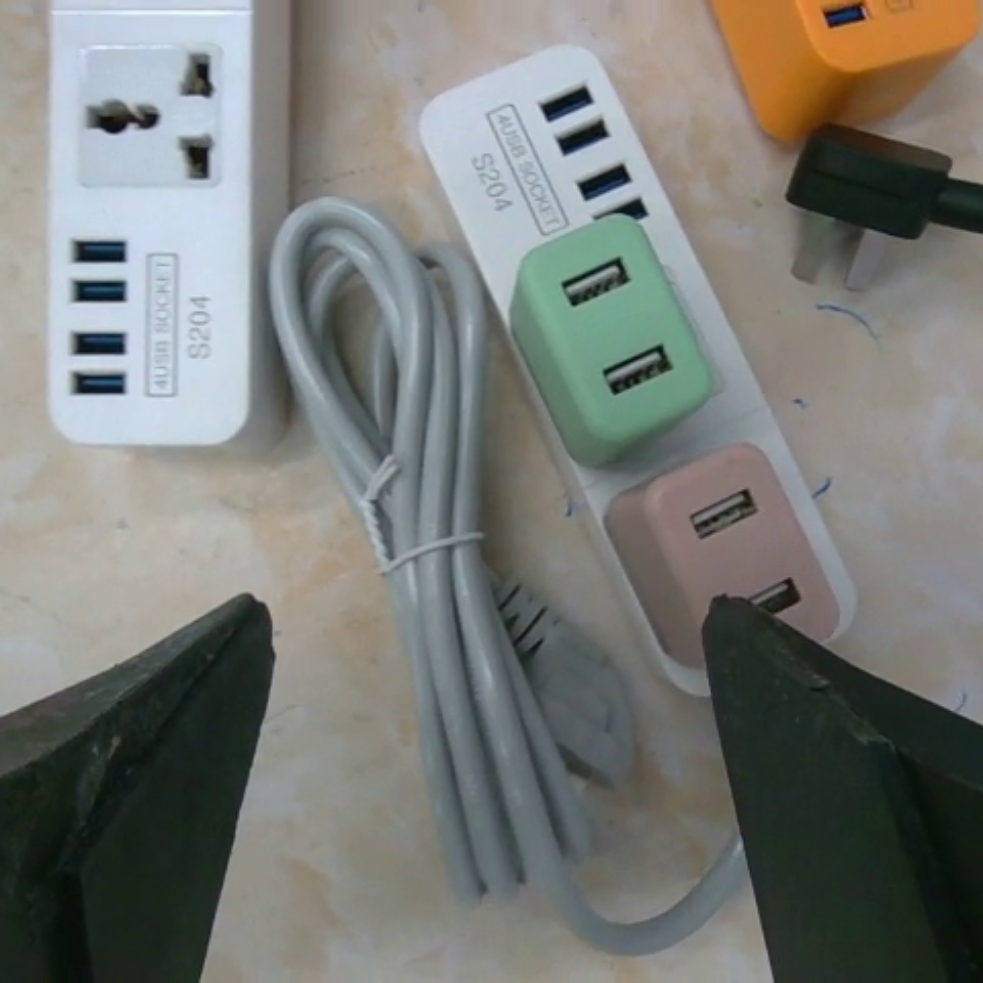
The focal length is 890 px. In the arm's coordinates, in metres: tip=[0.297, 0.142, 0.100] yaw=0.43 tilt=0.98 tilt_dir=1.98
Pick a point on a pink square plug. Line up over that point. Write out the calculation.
Pink square plug: pixel (713, 543)
Going straight down, the gripper lands at: (490, 612)
Error right in the picture ≈ 0.040 m
Error up in the picture ≈ 0.013 m
Picture right, in the arm's axes = (cos(yaw), sin(yaw)) = (cos(0.43), sin(0.43)) = (0.909, 0.417)
Picture up, in the arm's axes = (-sin(yaw), cos(yaw)) = (-0.417, 0.909)
Move = error right × picture right + error up × picture up = 0.040 × (0.909, 0.417) + 0.013 × (-0.417, 0.909) = (0.031, 0.028) m
New position = tip + move = (0.297, 0.142) + (0.031, 0.028) = (0.328, 0.170) m
Distance to move = √(0.031² + 0.028²) = 0.042 m
Lined up already (within 0.02 m)? 0.042 ≥ 0.02, so no
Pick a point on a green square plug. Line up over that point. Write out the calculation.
Green square plug: pixel (605, 338)
Going straight down, the gripper lands at: (490, 612)
Error right in the picture ≈ 0.021 m
Error up in the picture ≈ 0.051 m
Picture right, in the arm's axes = (cos(yaw), sin(yaw)) = (cos(0.43), sin(0.43)) = (0.909, 0.417)
Picture up, in the arm's axes = (-sin(yaw), cos(yaw)) = (-0.417, 0.909)
Move = error right × picture right + error up × picture up = 0.021 × (0.909, 0.417) + 0.051 × (-0.417, 0.909) = (-0.002, 0.055) m
New position = tip + move = (0.297, 0.142) + (-0.002, 0.055) = (0.295, 0.197) m
Distance to move = √((-0.002)² + 0.055²) = 0.055 m
Lined up already (within 0.02 m)? 0.055 ≥ 0.02, so no
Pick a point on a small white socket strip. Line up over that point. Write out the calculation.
Small white socket strip: pixel (519, 154)
Going straight down, the gripper lands at: (490, 612)
Error right in the picture ≈ 0.006 m
Error up in the picture ≈ 0.109 m
Picture right, in the arm's axes = (cos(yaw), sin(yaw)) = (cos(0.43), sin(0.43)) = (0.909, 0.417)
Picture up, in the arm's axes = (-sin(yaw), cos(yaw)) = (-0.417, 0.909)
Move = error right × picture right + error up × picture up = 0.006 × (0.909, 0.417) + 0.109 × (-0.417, 0.909) = (-0.040, 0.102) m
New position = tip + move = (0.297, 0.142) + (-0.040, 0.102) = (0.257, 0.244) m
Distance to move = √((-0.040)² + 0.102²) = 0.110 m
Lined up already (within 0.02 m)? 0.110 ≥ 0.02, so no
